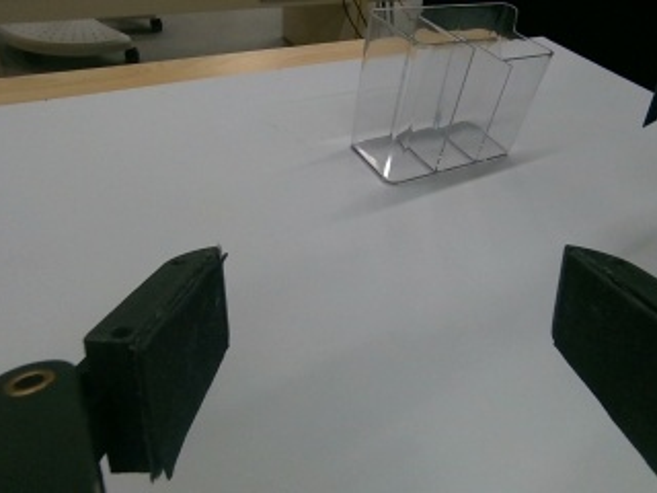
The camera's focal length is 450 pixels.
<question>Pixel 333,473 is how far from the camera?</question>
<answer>17.8 cm</answer>
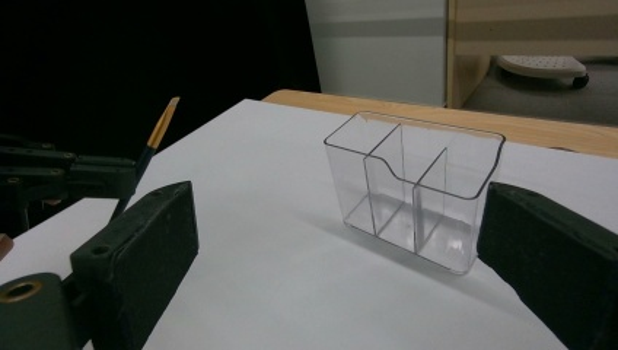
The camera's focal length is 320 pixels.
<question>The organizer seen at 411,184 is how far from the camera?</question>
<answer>23.1 cm</answer>
